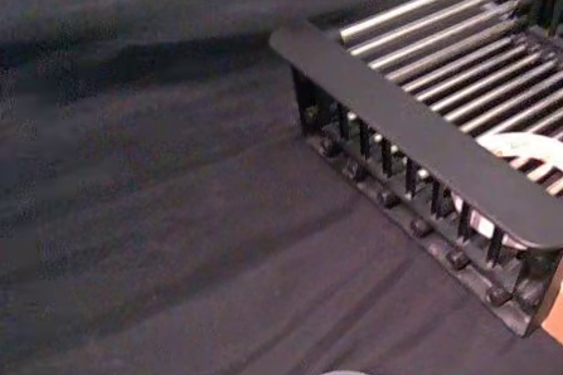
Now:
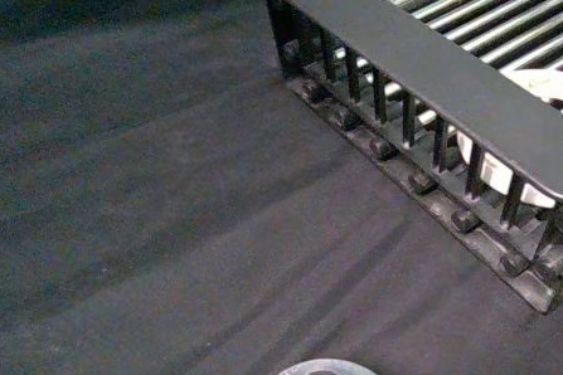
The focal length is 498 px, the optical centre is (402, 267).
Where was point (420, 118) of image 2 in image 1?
[419, 173]
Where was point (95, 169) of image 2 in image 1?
[142, 211]
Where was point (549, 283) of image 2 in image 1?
[527, 312]
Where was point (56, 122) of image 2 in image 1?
[107, 171]
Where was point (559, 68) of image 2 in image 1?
[537, 131]
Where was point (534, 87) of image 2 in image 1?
[515, 148]
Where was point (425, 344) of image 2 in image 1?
[424, 361]
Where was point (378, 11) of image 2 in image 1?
[389, 94]
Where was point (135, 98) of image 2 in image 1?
[175, 151]
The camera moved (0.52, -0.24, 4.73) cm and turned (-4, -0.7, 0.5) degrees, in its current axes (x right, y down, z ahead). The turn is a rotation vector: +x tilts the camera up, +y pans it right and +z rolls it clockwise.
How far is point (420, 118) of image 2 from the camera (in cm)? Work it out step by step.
In image 1: (419, 173)
Lens distortion: small
With the camera's turn undone = (419, 173) rotated by (4, 0.7, -0.5) degrees = (424, 136)
Parallax in y = 136 − 118 = 18 px
Pixels from centre = 136 − 267 = -131 px
Depth = (focal length × move down − pixels from centre × move ahead) / parallax = (498 × (-0.24) − (-131) × 4.73) / 18 = (-119.52 − (-619.63)) / 18 = 500.11 / 18 = 27.8 cm
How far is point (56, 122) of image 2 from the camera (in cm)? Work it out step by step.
In image 1: (107, 171)
Lens distortion: small
With the camera's turn undone = (107, 171) rotated by (4, 0.7, -0.5) degrees = (110, 138)
Parallax in x = 110 − 56 = 54 px
Pixels from centre = 110 − 402 = -292 px
Depth = (focal length × move right − pixels from centre × move ahead) / parallax = (498 × 0.52 − (-292) × 4.73) / 54 = (258.96 − (-1381.16)) / 54 = 1640.12 / 54 = 30.4 cm
